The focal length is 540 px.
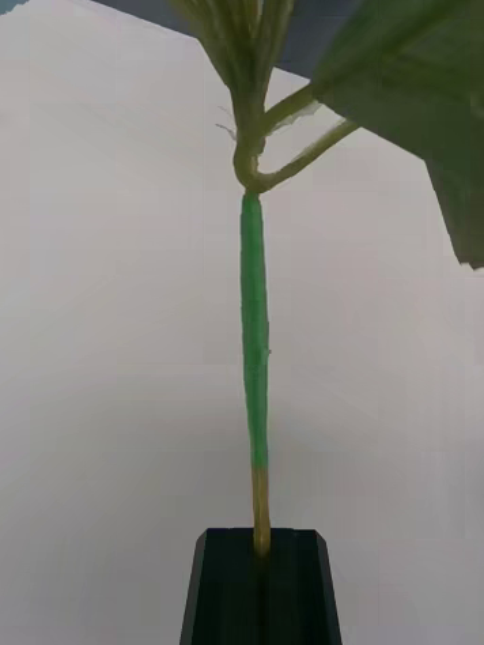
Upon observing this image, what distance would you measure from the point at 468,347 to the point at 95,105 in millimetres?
300

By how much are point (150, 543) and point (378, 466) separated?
0.141 m

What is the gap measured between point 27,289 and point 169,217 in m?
0.092

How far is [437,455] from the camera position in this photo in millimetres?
344

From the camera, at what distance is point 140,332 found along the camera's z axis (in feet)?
1.001

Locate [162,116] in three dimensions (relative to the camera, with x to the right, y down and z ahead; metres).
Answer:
(-0.052, -0.136, 0.343)

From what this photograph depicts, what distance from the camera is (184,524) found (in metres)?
0.288

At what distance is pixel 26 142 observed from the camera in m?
0.311

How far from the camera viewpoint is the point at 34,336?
287 mm

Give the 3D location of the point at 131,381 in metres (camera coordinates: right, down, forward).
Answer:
(-0.060, 0.032, 0.297)

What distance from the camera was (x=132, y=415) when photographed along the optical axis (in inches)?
11.53

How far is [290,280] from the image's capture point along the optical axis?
0.343m

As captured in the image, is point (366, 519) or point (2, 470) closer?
point (2, 470)

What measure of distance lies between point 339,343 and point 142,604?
0.180 meters

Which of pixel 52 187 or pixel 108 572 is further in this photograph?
pixel 52 187

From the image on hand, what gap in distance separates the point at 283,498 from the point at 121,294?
0.147 m

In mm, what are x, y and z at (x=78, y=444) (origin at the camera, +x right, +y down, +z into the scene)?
(-83, 61, 281)

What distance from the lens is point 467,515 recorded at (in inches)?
13.41

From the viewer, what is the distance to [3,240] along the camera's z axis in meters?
0.294

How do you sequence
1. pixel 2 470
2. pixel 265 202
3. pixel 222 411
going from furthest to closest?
pixel 265 202 → pixel 222 411 → pixel 2 470

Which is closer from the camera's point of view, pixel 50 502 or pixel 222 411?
pixel 50 502

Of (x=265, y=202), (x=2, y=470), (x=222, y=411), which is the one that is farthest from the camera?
(x=265, y=202)

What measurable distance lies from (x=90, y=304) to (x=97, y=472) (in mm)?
89
